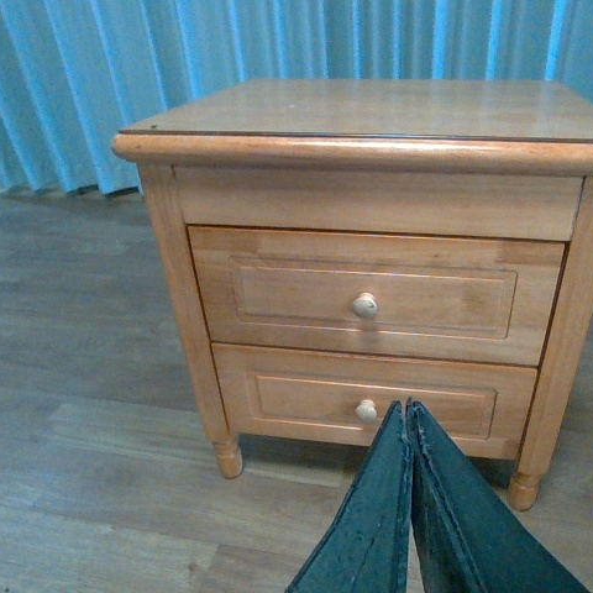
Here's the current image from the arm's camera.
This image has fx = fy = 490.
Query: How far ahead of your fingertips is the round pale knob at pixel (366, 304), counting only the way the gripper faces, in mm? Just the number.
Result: 358
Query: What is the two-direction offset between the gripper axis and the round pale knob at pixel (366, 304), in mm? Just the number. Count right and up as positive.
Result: (3, -183)
